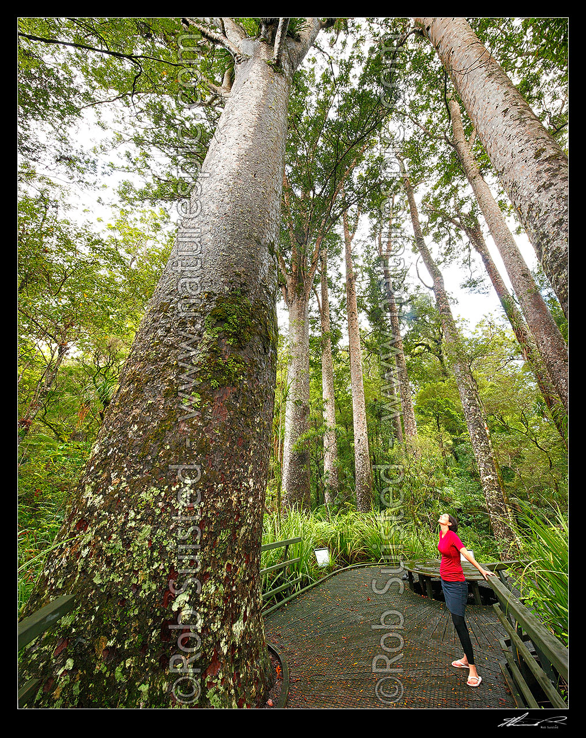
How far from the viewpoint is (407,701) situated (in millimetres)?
1661

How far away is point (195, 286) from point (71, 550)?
3.83 feet

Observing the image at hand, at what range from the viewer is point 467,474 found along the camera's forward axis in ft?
36.2

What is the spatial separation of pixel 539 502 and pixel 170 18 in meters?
13.1

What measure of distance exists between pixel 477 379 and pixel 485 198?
5.22m

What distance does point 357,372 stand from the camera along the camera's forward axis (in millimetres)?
7848

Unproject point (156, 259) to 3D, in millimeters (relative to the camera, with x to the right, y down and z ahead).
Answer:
(-3201, -2573, 6773)

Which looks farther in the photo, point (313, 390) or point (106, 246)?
point (313, 390)

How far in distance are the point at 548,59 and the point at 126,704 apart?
607 cm

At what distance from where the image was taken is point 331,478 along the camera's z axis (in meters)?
7.43

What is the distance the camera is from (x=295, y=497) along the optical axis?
16.7 ft

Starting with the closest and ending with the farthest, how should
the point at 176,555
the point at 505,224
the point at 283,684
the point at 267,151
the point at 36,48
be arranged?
the point at 176,555 → the point at 283,684 → the point at 267,151 → the point at 36,48 → the point at 505,224

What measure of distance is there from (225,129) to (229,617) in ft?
10.2

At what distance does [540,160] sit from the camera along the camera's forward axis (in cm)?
197

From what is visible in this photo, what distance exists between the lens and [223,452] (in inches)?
46.3

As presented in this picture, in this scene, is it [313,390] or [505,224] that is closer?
[505,224]

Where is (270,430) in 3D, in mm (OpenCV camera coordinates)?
(-117, 319, 1503)

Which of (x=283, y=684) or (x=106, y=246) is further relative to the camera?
(x=106, y=246)

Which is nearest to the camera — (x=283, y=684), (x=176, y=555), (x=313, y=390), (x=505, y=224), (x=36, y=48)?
(x=176, y=555)

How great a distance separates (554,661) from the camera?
1.00 metres

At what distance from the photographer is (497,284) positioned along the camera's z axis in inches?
292

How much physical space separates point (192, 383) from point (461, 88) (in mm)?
3943

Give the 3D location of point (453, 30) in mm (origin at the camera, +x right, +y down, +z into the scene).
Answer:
(1747, -3699, 3152)
